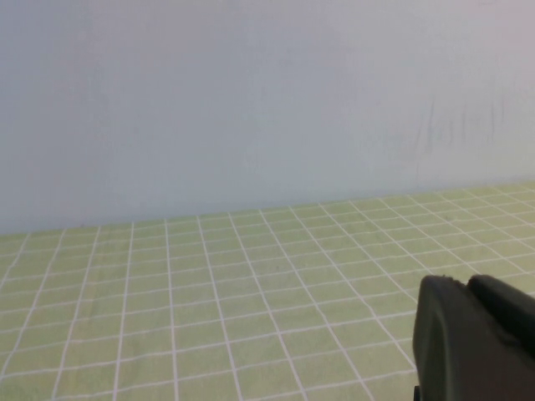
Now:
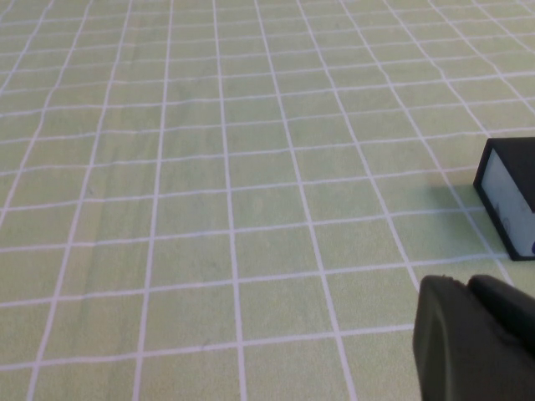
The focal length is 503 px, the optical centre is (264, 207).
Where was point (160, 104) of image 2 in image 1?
[115, 362]
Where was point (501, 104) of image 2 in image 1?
hidden
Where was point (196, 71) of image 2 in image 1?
[151, 323]
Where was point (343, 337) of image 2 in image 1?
out of view
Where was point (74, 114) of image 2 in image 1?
[30, 381]
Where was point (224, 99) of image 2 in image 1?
[176, 352]
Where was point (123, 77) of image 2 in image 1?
[80, 335]
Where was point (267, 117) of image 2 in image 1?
[218, 367]
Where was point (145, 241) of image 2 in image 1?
out of view
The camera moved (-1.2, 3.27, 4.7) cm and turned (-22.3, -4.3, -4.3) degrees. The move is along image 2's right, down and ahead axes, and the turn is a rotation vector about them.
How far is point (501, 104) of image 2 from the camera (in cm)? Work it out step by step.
In image 1: hidden, so can't triangulate
Depth ≈ 39.7 cm
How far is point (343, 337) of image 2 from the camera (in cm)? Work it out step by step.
In image 1: out of view, so can't triangulate
Depth ≈ 25.0 cm
